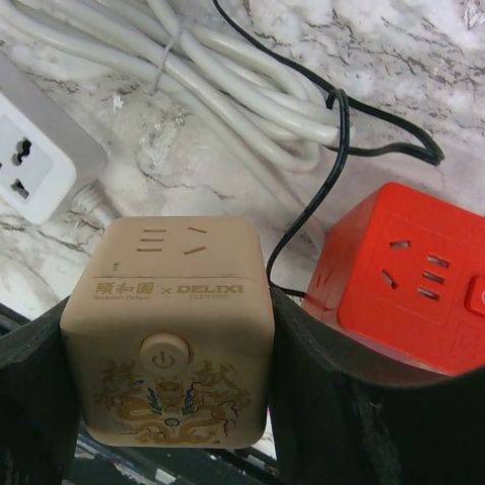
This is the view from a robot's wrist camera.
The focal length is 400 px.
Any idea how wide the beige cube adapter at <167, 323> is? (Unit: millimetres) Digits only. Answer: 53
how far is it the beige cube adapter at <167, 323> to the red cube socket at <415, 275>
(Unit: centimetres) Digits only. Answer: 10.0
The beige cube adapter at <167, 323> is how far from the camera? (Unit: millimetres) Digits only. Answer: 99
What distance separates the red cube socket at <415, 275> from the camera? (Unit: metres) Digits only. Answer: 0.145
